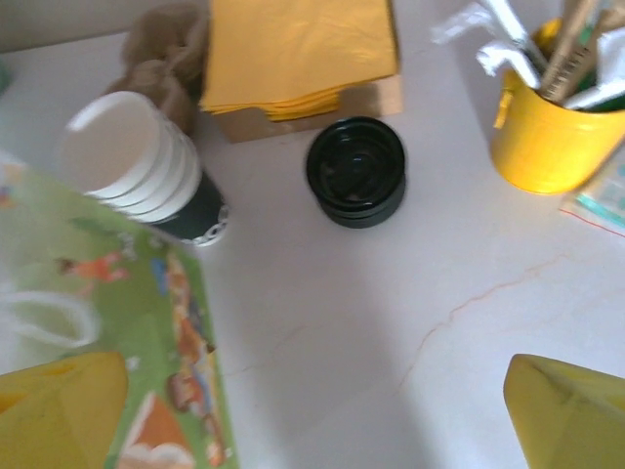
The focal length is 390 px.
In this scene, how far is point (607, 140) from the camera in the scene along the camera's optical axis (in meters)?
0.274

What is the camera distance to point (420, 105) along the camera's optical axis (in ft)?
1.359

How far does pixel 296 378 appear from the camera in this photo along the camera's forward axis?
13.51 inches

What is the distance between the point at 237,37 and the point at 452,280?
1.166ft

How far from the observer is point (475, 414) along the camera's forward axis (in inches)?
11.81

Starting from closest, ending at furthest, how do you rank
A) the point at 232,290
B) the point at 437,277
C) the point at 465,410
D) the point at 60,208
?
the point at 60,208
the point at 465,410
the point at 437,277
the point at 232,290

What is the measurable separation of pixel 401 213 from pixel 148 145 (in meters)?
0.233

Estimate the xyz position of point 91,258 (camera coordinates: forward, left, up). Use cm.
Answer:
(24.7, 14.2, -1.5)

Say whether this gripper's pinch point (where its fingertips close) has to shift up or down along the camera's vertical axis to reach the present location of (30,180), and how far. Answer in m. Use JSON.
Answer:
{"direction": "up", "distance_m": 0.066}

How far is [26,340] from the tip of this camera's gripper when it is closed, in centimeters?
16.4

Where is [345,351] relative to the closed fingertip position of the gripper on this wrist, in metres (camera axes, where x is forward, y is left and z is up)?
(0.247, -0.029, -0.070)

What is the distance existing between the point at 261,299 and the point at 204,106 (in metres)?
0.210

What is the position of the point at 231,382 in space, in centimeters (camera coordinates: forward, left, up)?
(35.6, 7.3, -13.8)

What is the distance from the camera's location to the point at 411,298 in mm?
344

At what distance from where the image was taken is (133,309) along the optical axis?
266mm

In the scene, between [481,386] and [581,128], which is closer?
[581,128]

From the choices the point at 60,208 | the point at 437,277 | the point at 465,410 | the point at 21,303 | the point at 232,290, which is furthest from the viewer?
the point at 232,290

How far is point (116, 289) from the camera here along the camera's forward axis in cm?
25.8

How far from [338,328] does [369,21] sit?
0.317m

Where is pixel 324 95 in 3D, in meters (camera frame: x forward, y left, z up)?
(0.386, -0.014, 0.140)

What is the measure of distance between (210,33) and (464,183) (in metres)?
0.335

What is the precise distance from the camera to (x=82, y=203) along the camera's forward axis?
0.263m

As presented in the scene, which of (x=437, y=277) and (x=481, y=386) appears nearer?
(x=481, y=386)

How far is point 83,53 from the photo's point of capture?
600 mm

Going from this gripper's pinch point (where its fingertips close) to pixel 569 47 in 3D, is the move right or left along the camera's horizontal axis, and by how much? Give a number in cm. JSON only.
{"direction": "right", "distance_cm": 14.9}

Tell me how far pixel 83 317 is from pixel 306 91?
28.6 cm

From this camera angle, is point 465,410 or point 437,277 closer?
point 465,410
